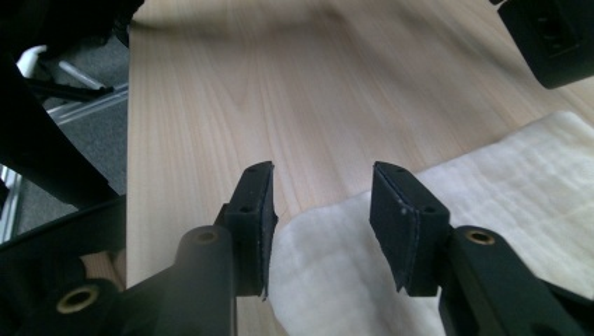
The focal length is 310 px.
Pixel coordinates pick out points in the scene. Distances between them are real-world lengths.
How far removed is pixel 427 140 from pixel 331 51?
0.274 feet

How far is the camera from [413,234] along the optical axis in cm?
7.0

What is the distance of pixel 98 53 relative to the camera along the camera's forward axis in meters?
1.36

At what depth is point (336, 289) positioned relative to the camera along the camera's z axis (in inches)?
4.81

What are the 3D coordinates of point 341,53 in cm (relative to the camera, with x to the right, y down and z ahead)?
(2.7, -7.0, 18.6)

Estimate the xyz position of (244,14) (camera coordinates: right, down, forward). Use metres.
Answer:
(-0.038, -0.112, 0.223)

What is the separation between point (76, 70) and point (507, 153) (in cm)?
157.9

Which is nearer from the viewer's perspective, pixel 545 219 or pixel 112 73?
pixel 545 219

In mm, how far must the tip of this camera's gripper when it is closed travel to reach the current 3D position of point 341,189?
33

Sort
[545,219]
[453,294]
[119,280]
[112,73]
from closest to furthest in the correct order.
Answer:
[453,294]
[545,219]
[119,280]
[112,73]

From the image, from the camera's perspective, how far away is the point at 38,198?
104.3 centimetres

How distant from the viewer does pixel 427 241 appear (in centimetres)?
7.0

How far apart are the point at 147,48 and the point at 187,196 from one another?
0.13 m

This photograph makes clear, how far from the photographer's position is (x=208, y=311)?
1.94 inches

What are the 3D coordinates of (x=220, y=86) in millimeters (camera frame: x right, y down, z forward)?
(-47, -51, 191)

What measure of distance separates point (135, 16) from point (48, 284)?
0.730 ft

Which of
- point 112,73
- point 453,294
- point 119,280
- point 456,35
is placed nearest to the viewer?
point 453,294

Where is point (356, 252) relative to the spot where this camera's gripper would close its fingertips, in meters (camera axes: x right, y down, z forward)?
(0.016, 0.029, 0.016)

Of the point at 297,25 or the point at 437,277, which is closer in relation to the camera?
the point at 437,277

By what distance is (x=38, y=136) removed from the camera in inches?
11.53

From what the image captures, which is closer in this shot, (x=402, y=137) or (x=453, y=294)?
(x=453, y=294)

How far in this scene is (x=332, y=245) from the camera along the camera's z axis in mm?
131

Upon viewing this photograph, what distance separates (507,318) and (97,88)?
148.5 cm

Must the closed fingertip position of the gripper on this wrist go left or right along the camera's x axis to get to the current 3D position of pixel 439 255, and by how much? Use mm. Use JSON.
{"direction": "right", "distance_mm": 24}

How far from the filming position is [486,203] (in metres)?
0.13

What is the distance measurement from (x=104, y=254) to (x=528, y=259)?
11.62 inches

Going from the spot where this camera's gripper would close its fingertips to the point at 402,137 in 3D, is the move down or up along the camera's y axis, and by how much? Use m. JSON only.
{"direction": "up", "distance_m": 0.021}
